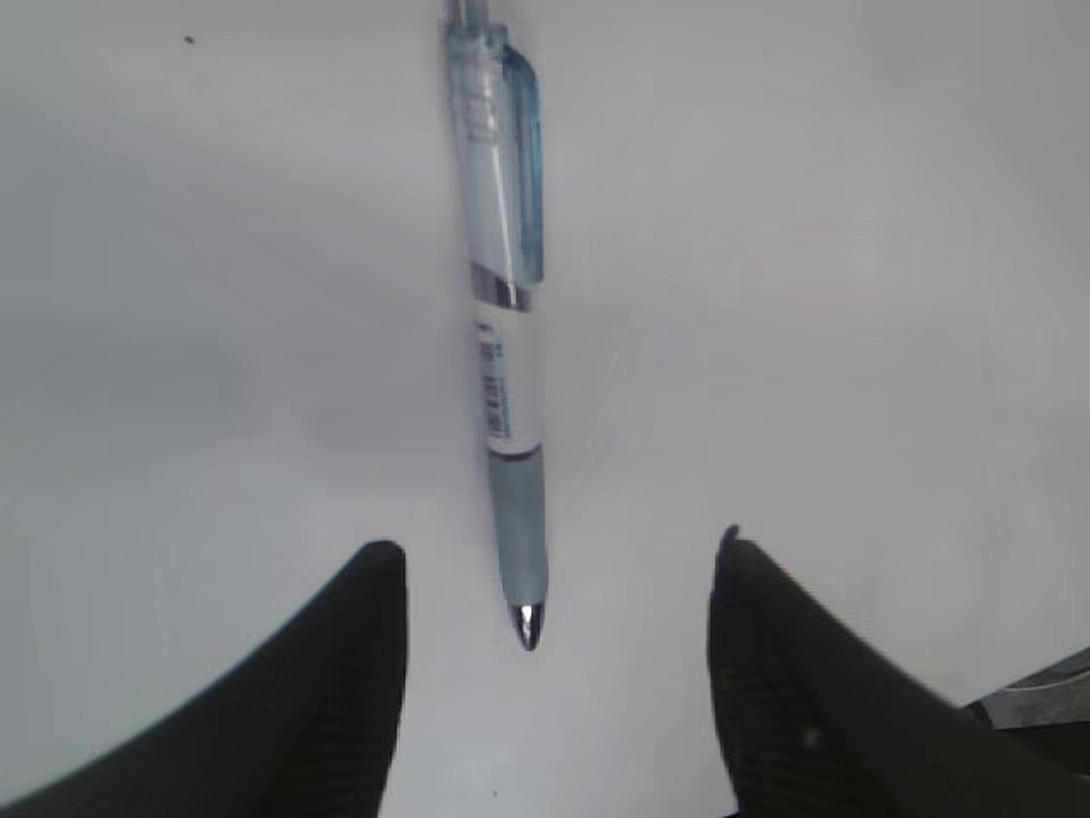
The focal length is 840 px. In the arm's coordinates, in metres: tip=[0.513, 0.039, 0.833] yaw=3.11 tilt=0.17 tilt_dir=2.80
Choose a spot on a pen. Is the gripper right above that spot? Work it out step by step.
Pen: at (489, 77)
Going straight down, the gripper lands at: (512, 421)
Error right in the image: about -0.003 m
Error up in the image: about 0.067 m
Image right, in the arm's axes = (cos(yaw), sin(yaw)) = (cos(3.11), sin(3.11)) = (-1.000, 0.032)
Image up, in the arm's axes = (-sin(yaw), cos(yaw)) = (-0.032, -1.000)
Move = error right * image right + error up * image up = -0.003 * (-1.000, 0.032) + 0.067 * (-0.032, -1.000) = (0.001, -0.067) m
Goal = tip + move = (0.513, 0.039) + (0.001, -0.067) = (0.514, -0.028) m
Length of the move = sqrt(0.001^2 + (-0.067)^2) = 0.067 m
Lined up (within 0.02 m)? 0.067 >= 0.02, so no
